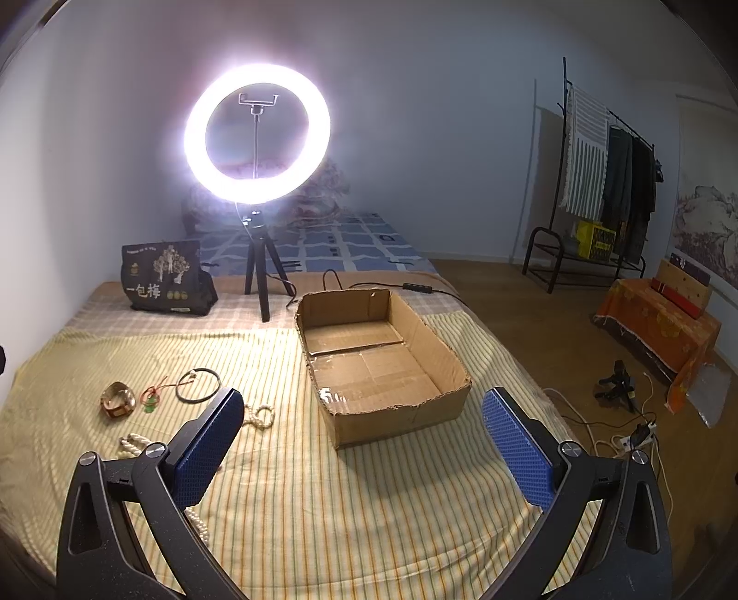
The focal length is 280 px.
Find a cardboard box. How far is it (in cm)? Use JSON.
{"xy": [385, 378], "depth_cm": 38.3}
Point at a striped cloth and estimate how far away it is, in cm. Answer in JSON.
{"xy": [426, 513], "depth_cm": 21.4}
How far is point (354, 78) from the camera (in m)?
1.32
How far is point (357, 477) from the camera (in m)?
0.25
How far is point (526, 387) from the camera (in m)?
0.37
